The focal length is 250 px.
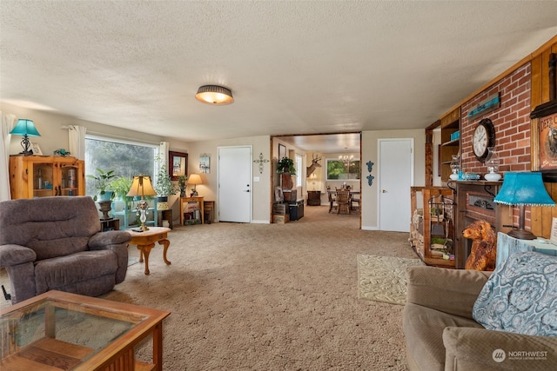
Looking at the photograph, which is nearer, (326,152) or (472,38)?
(472,38)

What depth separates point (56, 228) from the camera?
2652mm

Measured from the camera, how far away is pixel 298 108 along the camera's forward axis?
386cm

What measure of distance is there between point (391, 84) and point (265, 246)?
3.06 m

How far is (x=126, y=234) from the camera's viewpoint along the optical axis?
2791 millimetres

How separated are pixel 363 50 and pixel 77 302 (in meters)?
2.81

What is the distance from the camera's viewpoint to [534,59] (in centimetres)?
213

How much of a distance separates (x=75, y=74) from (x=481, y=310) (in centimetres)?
378

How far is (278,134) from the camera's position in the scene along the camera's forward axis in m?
6.26

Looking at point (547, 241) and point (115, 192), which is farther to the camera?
point (115, 192)

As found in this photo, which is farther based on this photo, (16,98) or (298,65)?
(16,98)

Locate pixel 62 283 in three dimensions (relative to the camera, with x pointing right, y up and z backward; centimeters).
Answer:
(-192, -87, -226)

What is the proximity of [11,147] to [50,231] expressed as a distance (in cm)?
199

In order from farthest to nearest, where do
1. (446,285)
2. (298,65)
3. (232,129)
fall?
(232,129)
(298,65)
(446,285)

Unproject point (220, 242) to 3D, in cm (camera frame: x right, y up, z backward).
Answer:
(-105, -105, -462)

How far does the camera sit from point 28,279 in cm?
213

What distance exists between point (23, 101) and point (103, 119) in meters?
1.13

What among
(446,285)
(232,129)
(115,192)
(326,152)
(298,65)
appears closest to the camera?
(446,285)

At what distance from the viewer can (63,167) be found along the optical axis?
3.96m

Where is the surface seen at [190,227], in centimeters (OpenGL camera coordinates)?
(-213, -101, -614)

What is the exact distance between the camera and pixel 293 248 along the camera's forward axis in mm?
4258

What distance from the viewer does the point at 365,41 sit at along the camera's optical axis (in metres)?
1.97

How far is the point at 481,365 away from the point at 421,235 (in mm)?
3192
